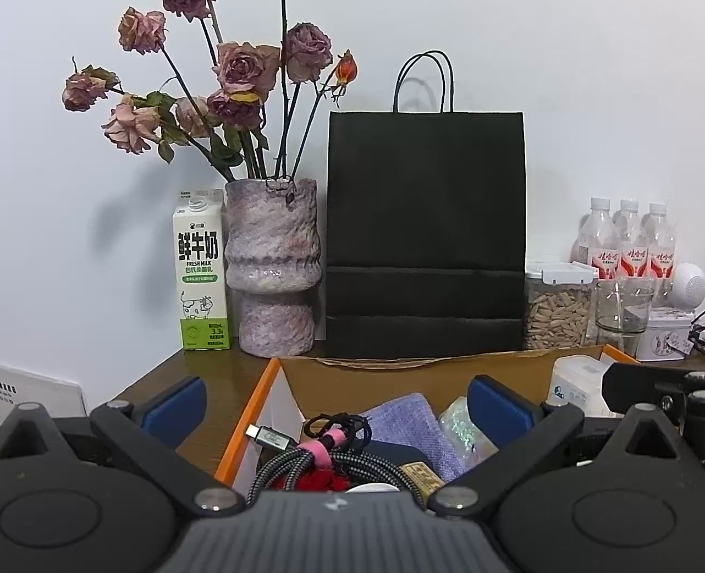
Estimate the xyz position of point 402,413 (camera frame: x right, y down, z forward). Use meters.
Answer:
(0.043, 0.108, 0.339)

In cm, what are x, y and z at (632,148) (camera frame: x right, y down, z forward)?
(47.2, -22.7, 54.4)

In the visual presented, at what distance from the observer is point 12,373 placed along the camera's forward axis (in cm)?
76.4

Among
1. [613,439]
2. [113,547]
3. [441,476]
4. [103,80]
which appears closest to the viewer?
[113,547]

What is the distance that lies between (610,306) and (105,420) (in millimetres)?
590

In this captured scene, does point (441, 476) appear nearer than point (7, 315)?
Yes

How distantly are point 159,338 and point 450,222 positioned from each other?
54.7 cm

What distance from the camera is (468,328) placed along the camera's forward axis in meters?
0.511

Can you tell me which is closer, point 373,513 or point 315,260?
point 373,513

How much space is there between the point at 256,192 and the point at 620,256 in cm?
54.1

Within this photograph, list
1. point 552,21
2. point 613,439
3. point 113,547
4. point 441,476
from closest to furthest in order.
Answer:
point 113,547
point 613,439
point 441,476
point 552,21

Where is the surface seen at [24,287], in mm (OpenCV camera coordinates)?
(-749, 8, 720)

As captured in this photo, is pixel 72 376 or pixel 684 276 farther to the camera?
pixel 72 376

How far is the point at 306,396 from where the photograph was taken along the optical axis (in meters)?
0.366

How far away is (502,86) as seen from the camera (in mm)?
553

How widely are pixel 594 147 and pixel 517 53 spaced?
7.59 inches

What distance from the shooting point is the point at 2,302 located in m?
0.739

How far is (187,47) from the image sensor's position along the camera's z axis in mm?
586

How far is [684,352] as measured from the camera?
460 mm

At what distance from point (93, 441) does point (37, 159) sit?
2.943ft

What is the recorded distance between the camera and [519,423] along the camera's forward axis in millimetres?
105

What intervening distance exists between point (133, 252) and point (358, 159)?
0.452 meters

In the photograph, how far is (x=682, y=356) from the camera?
463mm
